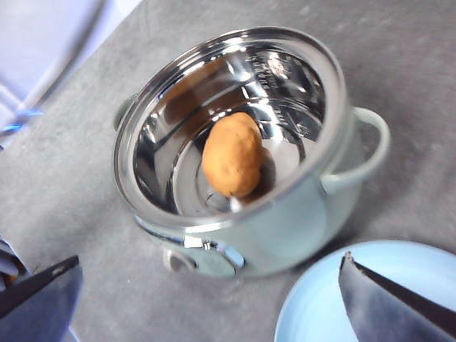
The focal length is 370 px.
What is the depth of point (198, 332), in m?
0.400
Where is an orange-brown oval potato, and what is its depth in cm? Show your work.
Position in the image: (233, 151)
Opposite edges: (226, 195), (239, 112)
Size in the image = sqrt((239 - 226)^2 + (195 - 112)^2) = 84 px
Real size ≈ 9.1 cm
Distance from the camera = focal length * real size / size in the image = 370 * 9.1 / 84 = 40.1 cm
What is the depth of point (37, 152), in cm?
70.1
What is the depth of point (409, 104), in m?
0.429
